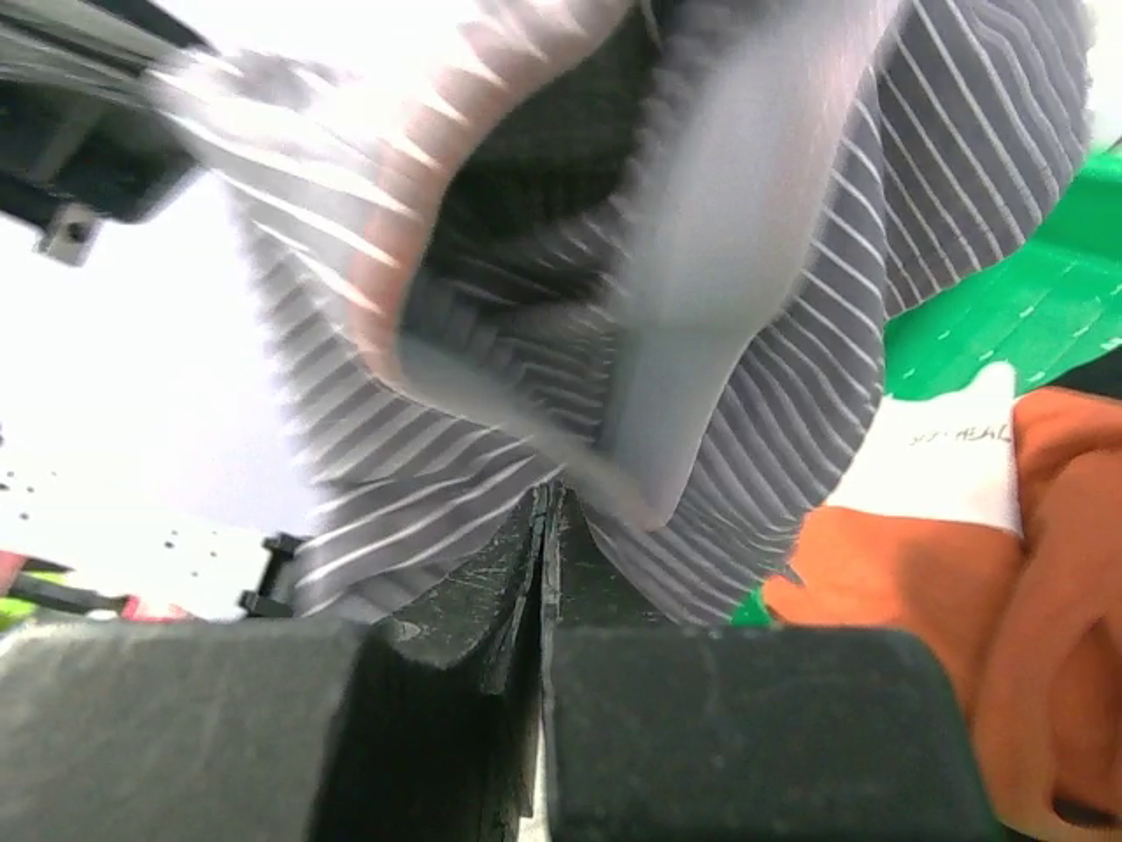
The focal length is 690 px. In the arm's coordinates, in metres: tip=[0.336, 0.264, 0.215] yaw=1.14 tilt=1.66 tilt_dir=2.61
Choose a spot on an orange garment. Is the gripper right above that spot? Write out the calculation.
Orange garment: pixel (1019, 614)
Where the gripper would land: (549, 502)
Offset right in the image ≈ 0.044 m
Offset up in the image ≈ 0.020 m (measured in the arm's xy plane; from this camera angle, the point appears below the landing spot)
Image right, in the arm's axes = (cos(yaw), sin(yaw)) = (cos(1.14), sin(1.14)) = (0.418, 0.909)
Image up, in the arm's axes = (-sin(yaw), cos(yaw)) = (-0.909, 0.418)
Move = offset right × image right + offset up × image up = 0.044 × (0.418, 0.909) + 0.020 × (-0.909, 0.418) = (0.000, 0.048) m
Goal = tip + move = (0.336, 0.264) + (0.000, 0.048) = (0.336, 0.312) m
Distance to move = √(0.000² + 0.048²) = 0.048 m
Lined up (within 0.02 m)? 0.048 ≥ 0.02, so no
